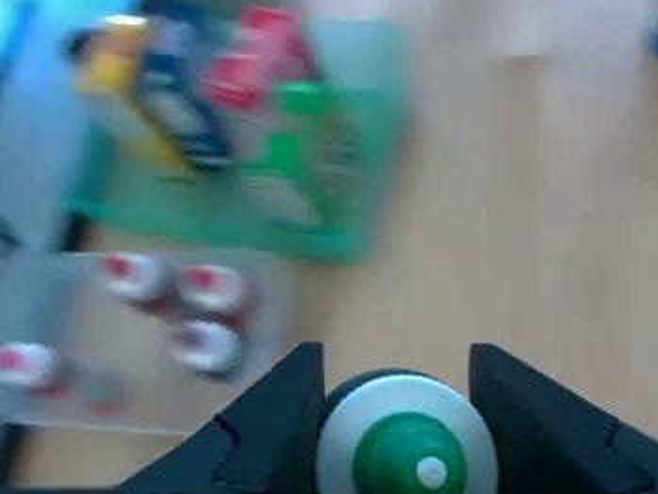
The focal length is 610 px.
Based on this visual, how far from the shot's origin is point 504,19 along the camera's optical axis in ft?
1.725

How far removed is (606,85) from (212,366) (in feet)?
1.191

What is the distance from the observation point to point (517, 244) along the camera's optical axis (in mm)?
438

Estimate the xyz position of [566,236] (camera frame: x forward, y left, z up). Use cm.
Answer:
(43.0, -16.8, 0.7)

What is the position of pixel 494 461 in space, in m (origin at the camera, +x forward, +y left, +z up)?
(0.087, -0.024, -0.031)

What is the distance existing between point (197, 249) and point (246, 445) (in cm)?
45.5

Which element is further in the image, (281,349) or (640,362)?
(281,349)

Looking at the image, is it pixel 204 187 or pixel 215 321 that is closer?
pixel 215 321

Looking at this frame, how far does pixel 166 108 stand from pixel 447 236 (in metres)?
0.227

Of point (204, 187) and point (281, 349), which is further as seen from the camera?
point (204, 187)

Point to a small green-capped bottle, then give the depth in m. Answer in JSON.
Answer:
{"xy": [410, 472], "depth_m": 0.079}

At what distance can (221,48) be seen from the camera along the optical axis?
1.533 feet

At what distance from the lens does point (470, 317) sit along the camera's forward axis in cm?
42.4

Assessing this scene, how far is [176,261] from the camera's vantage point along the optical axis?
498mm

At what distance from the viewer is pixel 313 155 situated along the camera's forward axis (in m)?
0.384

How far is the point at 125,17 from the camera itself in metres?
0.464

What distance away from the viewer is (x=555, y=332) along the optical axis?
1.327 feet

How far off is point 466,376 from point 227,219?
232mm
